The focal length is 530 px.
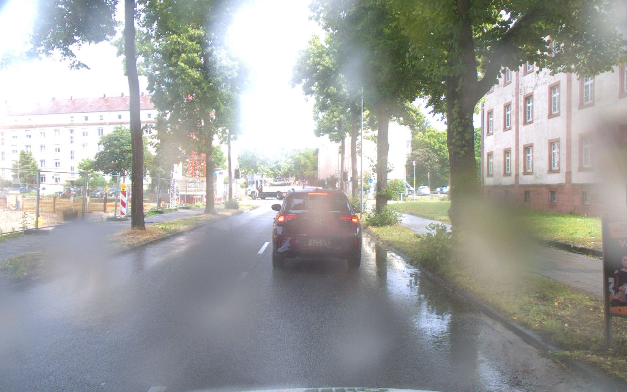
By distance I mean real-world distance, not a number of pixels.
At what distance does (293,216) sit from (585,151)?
25.1 metres

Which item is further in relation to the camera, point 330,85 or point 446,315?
point 330,85

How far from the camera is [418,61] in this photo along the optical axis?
415 inches

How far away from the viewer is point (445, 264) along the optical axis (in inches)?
375

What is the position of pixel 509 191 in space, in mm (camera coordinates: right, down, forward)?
(14342, -123, 39622)

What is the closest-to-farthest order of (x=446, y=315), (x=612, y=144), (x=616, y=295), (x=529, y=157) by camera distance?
(x=616, y=295) < (x=446, y=315) < (x=612, y=144) < (x=529, y=157)

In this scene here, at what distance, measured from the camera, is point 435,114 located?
2380 cm

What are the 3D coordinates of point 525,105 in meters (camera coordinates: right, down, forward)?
(14.52, -5.85, 37.02)

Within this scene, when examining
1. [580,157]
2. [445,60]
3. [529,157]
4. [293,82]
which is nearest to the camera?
[445,60]

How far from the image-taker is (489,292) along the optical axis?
7430 mm

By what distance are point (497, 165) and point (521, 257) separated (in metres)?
32.8

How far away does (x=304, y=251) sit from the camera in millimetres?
9693

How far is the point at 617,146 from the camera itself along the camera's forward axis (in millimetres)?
26202

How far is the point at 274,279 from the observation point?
31.8ft

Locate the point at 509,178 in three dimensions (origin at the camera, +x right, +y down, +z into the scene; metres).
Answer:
(14.41, -1.05, 39.90)

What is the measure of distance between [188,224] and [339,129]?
2516 centimetres

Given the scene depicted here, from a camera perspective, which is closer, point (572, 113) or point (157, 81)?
point (157, 81)

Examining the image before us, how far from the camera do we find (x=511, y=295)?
7.29 m

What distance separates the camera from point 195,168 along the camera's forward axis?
65.3 m

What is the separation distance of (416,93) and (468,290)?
1450 centimetres

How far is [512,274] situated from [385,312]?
2.33m

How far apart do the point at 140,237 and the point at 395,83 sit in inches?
436
